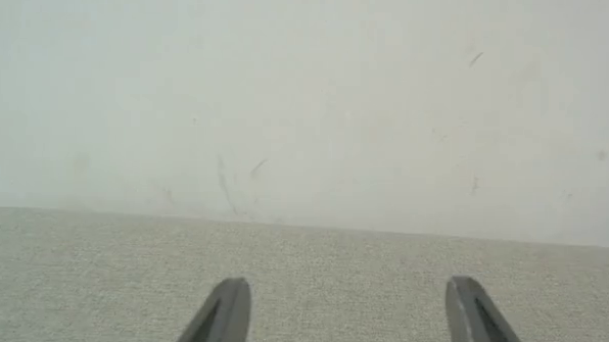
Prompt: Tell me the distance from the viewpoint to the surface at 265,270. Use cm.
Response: 33.3 centimeters or so.

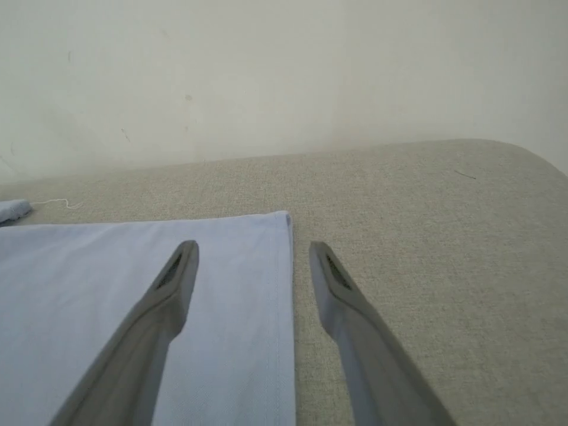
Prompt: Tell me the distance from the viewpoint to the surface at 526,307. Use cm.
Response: 20.1 centimeters or so.

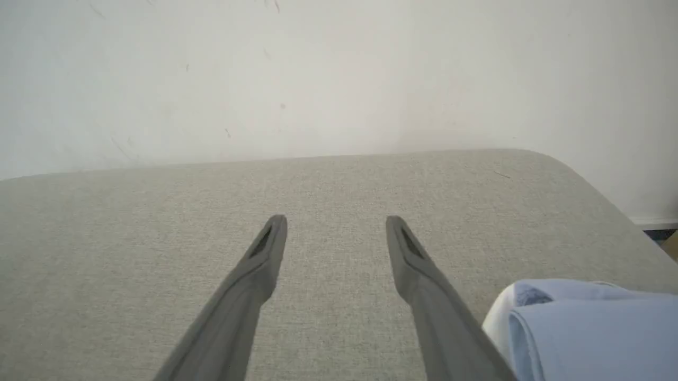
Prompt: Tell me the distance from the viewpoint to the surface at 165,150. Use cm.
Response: 58.8 centimeters or so.

